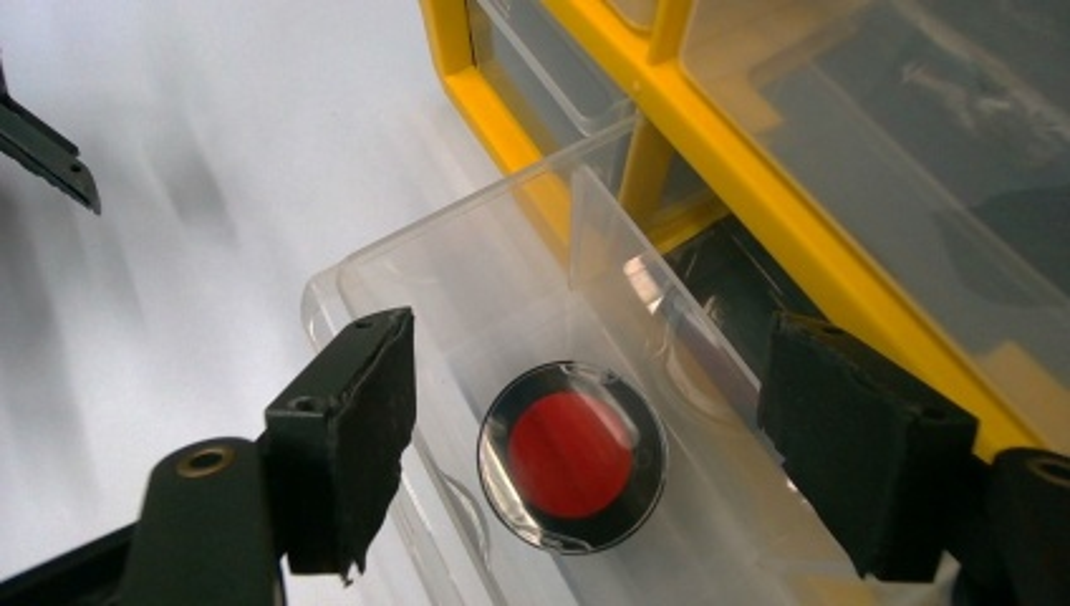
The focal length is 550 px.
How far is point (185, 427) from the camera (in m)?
0.216
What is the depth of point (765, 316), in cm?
22.4
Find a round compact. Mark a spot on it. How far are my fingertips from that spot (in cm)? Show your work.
Where the fingertips would meet: pixel (577, 334), depth ≈ 11.2 cm
Round compact: pixel (574, 455), depth ≈ 17.9 cm
Forward = object depth - fingertip depth = 17.9 - 11.2 = 6.7 cm
Right of the fingertips ≈ 0.4 cm
Down from the fingertips ≈ 4.3 cm
Straight-line distance = sqrt(forward^2 + right^2 + down^2) = sqrt(6.7^2 + 0.4^2 + 4.3^2) = 8.0 cm
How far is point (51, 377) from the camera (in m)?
0.225
